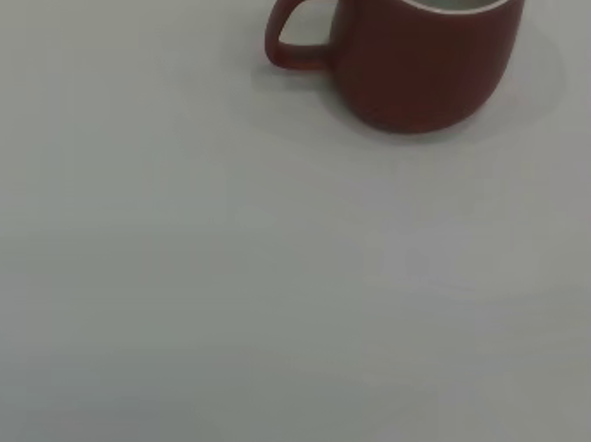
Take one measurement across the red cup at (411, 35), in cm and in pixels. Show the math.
Real size ≈ 12.3 cm
Edge pixels: (265, 35), (514, 35)
Size in pixels = 514 − 265 = 249 px
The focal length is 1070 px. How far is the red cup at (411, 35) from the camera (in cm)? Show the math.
Depth = focal length × real size ÷ size in pixels = 1070 × 12.3 ÷ 249 = 52.9 cm
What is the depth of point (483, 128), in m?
0.582
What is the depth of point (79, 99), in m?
0.592
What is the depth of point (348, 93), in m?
0.572
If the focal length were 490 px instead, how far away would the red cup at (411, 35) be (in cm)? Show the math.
Depth = focal length × real size ÷ size in pixels = 490 × 12.3 ÷ 249 = 24.2 cm
